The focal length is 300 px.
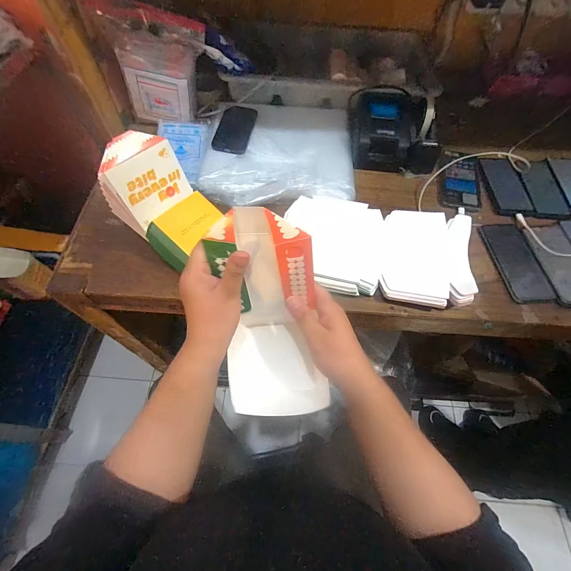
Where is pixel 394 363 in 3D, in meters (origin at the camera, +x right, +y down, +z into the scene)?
(0.327, 0.233, 0.882)

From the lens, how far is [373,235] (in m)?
0.532

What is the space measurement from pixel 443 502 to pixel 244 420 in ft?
2.783

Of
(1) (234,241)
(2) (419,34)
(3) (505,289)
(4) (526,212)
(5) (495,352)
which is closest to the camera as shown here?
(1) (234,241)

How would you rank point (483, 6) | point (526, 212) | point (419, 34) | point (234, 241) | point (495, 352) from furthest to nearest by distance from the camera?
point (495, 352) → point (419, 34) → point (483, 6) → point (526, 212) → point (234, 241)

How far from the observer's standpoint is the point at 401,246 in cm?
51.8

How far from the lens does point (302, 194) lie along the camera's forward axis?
55.7cm

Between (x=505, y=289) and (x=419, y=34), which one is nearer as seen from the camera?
(x=505, y=289)

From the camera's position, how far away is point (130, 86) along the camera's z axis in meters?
0.550

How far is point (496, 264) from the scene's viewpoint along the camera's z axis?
0.515 m

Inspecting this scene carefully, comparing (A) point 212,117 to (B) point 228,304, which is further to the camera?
(A) point 212,117

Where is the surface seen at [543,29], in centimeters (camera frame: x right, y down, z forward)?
(53.8, -53.3, 61.4)

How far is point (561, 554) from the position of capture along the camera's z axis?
2.952 ft

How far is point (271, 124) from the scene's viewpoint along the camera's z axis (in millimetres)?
660

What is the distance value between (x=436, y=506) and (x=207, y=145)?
67.8cm

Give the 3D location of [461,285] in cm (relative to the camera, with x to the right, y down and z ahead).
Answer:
(27.4, 0.0, 46.0)

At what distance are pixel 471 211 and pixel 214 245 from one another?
1.722ft

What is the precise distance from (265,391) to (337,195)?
38.5 cm

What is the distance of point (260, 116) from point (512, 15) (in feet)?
1.886

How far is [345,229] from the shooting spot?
1.755 ft

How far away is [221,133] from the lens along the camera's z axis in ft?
2.000

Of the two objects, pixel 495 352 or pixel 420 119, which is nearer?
pixel 420 119

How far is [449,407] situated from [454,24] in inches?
45.44
